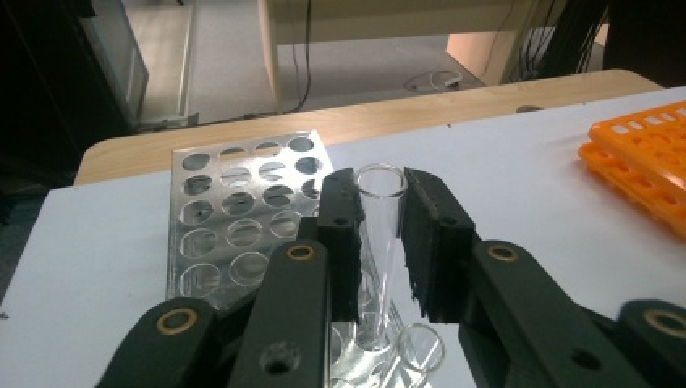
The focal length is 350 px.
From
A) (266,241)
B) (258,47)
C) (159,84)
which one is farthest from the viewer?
(258,47)

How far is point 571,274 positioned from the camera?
0.867ft

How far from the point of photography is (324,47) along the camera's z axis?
2231mm

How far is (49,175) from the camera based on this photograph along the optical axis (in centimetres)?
113.9

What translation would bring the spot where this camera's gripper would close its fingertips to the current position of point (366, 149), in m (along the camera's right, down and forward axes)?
(0.015, -0.049, 0.256)

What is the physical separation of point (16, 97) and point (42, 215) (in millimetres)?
1049

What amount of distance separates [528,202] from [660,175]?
0.099m

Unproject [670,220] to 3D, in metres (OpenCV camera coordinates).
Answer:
(0.270, 0.022, 0.287)

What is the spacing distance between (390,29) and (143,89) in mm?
1166

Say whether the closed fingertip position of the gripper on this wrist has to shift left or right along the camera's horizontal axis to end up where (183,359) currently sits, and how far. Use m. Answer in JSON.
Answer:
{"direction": "left", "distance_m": 0.033}

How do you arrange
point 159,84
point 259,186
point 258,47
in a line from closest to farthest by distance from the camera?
point 259,186
point 159,84
point 258,47

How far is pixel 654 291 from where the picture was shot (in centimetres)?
25.6

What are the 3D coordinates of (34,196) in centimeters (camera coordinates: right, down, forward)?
(-110.0, 0.8, 124.5)

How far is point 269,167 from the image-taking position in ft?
0.754

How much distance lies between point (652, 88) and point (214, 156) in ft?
2.102

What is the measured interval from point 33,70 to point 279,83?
847mm

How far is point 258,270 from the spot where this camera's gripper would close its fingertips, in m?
0.088

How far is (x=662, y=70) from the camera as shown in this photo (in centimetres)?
106.5

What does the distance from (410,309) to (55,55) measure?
1.301 metres

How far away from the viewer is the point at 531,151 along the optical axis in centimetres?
37.3

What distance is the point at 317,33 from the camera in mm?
1401

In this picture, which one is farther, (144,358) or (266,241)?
(266,241)

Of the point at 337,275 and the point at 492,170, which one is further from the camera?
the point at 492,170

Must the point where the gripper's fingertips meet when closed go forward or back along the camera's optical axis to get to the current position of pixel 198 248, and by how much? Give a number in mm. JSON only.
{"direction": "forward", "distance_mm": 72}

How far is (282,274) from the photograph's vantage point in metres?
0.067

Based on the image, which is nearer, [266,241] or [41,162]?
[266,241]

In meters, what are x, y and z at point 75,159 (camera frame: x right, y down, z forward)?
(-0.907, -0.119, 1.181)
